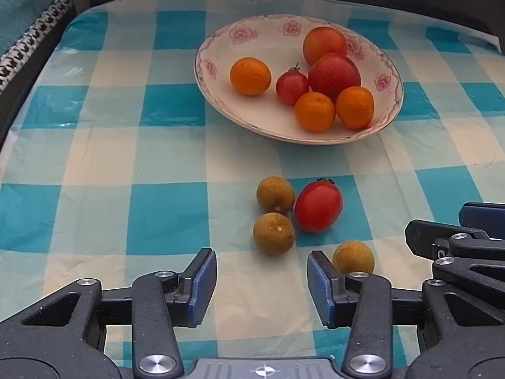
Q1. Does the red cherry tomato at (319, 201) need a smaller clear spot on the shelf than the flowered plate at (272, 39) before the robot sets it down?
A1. Yes

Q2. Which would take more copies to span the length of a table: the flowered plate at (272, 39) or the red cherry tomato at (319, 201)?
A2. The red cherry tomato

